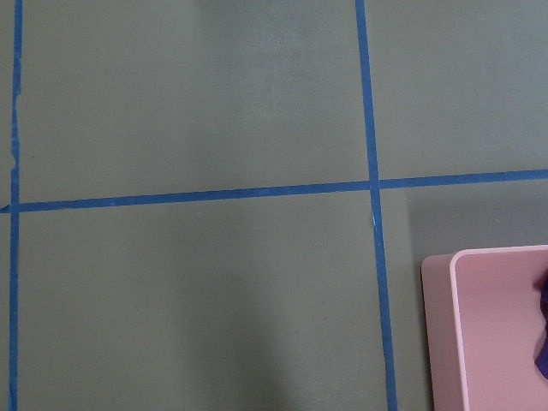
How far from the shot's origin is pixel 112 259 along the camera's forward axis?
1.432 feet

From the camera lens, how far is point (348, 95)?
1.458ft

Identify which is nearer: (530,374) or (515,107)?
(530,374)

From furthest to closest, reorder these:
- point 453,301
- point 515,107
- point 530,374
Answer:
point 515,107, point 530,374, point 453,301

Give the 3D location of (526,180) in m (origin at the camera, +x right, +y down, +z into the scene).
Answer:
(0.272, -0.026, 0.428)

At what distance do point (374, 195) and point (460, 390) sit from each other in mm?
201

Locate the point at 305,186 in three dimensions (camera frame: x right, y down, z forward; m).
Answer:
(0.033, -0.020, 0.437)

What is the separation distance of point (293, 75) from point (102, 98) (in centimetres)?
22.1

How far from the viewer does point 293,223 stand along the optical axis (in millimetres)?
433

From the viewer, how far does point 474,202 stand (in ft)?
1.404

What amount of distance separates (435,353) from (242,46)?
38.6cm

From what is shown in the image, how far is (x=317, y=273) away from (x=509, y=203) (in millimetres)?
220

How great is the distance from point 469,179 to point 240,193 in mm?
251

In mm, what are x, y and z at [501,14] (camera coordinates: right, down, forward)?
(256, -215, 446)

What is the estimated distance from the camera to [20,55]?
464mm

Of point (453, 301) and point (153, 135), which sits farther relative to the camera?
point (153, 135)

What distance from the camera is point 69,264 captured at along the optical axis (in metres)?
0.438

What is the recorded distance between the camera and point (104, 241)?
439mm

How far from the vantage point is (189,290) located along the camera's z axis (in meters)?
0.429

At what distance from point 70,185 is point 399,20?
1.369ft

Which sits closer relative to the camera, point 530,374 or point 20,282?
point 530,374

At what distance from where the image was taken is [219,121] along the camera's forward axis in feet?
1.468

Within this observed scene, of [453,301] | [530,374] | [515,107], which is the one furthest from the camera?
[515,107]
